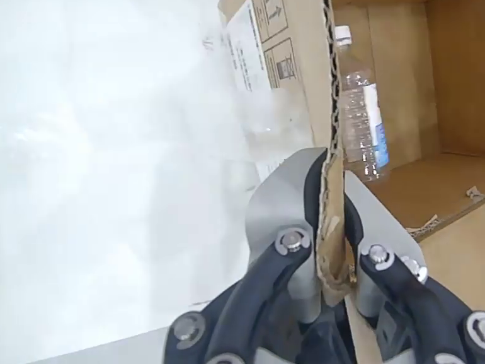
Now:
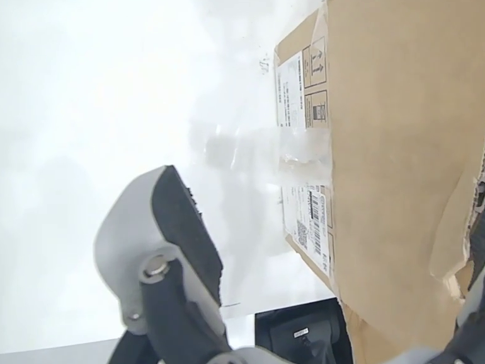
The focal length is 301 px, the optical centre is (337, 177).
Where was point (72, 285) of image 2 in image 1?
[39, 295]
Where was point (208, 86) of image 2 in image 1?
[151, 70]
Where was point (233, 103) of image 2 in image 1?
[181, 85]
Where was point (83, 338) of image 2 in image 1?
[62, 347]
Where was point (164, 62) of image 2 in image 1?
[97, 48]
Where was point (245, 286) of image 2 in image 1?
[224, 276]
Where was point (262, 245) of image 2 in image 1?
[236, 232]
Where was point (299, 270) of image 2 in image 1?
hidden
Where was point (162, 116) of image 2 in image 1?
[104, 108]
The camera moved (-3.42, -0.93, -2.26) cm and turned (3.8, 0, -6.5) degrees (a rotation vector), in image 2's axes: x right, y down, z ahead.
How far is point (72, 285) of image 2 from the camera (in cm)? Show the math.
Match in image 1: (39, 295)
Lens distortion: too large to triangulate
Depth ≈ 28.9 cm
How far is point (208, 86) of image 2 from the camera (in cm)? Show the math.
Match in image 1: (151, 70)
Lens distortion: too large to triangulate
Depth ≈ 32.3 cm
